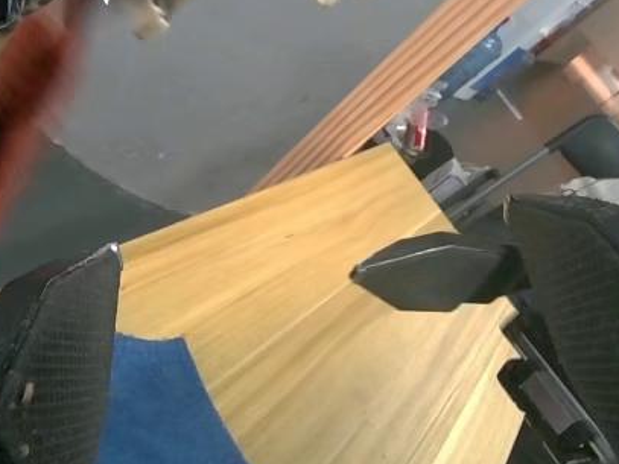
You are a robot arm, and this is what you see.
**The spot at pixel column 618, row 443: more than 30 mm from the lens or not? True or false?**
True.

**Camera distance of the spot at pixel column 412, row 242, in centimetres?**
18.4 cm.

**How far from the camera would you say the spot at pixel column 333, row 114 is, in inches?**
23.1 in.

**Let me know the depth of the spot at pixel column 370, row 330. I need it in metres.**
0.461 m.

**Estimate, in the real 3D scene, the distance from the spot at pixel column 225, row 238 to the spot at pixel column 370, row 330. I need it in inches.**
5.3 in.

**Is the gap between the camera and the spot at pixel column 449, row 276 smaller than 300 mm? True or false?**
True.

